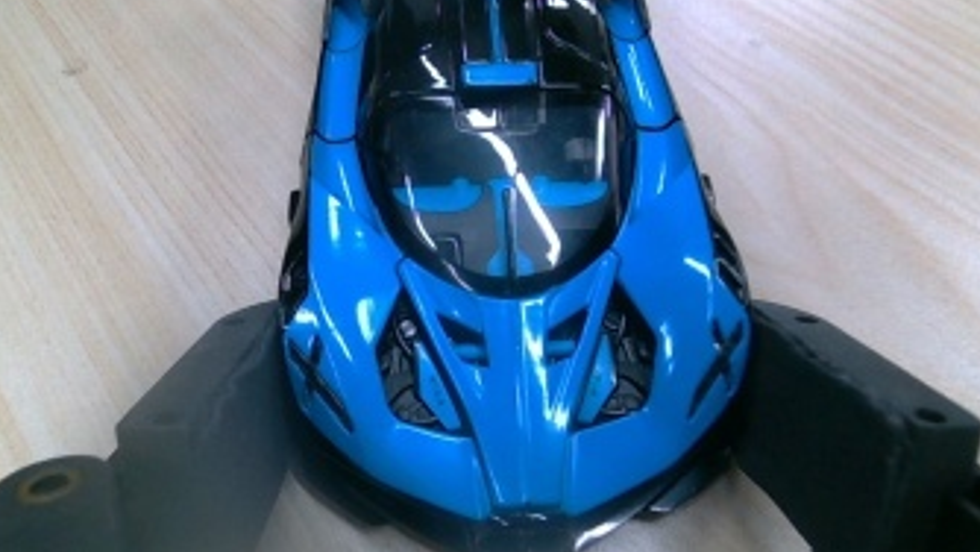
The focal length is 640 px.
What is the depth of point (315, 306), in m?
0.081
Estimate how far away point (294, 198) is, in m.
0.128
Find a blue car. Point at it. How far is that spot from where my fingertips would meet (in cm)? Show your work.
Where the fingertips would meet: at (503, 353), depth ≈ 11.2 cm
Blue car: at (512, 289), depth ≈ 8.1 cm
Ahead = object depth - fingertip depth = 8.1 - 11.2 = -3.1 cm
Right of the fingertips ≈ -0.1 cm
Down from the fingertips ≈ -1.0 cm
Total distance = √(ahead² + right² + down²) = √((-3.1)² + (-0.1)² + (-1.0)²) = 3.3 cm
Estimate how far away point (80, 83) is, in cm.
14.8
